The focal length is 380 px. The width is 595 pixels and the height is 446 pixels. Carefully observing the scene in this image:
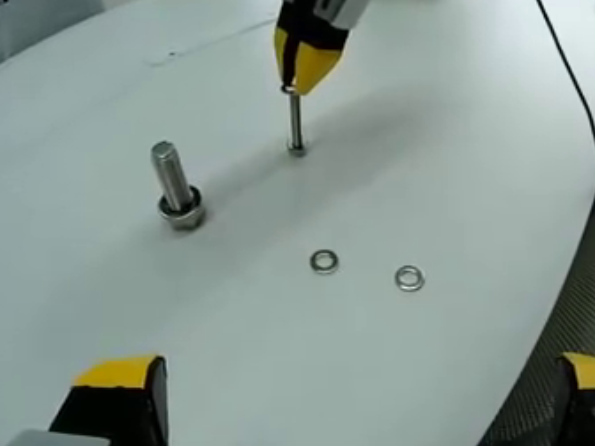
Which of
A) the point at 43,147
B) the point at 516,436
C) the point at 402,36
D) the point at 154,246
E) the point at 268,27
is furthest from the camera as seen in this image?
the point at 268,27

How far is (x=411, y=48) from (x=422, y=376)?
18.59 inches

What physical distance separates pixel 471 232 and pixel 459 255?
2.6cm

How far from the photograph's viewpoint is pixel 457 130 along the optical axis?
346 millimetres

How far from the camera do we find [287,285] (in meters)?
0.240

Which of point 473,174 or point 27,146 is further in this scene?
point 27,146

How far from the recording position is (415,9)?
0.646 metres

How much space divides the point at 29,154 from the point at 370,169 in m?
0.405

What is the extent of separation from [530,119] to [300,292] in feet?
1.100

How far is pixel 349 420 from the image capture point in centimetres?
17.8

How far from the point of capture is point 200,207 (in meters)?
0.277

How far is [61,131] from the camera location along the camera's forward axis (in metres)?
0.401

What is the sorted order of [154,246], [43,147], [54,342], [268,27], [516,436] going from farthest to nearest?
[268,27] > [43,147] > [154,246] > [54,342] > [516,436]

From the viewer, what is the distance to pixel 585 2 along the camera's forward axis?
95.7cm

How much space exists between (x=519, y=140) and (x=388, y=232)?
19.9cm

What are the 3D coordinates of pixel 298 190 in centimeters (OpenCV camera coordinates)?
(0.1, -2.6, 30.0)

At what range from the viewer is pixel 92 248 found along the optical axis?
270 mm

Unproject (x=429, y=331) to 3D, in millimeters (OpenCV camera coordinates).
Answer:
(78, 67, 209)

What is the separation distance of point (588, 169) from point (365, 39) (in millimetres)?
378

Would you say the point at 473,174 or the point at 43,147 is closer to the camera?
the point at 473,174

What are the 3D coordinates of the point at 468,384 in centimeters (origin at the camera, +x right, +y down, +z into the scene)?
(9.4, 9.4, 18.3)

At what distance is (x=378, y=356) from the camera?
0.202 m

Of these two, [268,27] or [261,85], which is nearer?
[261,85]
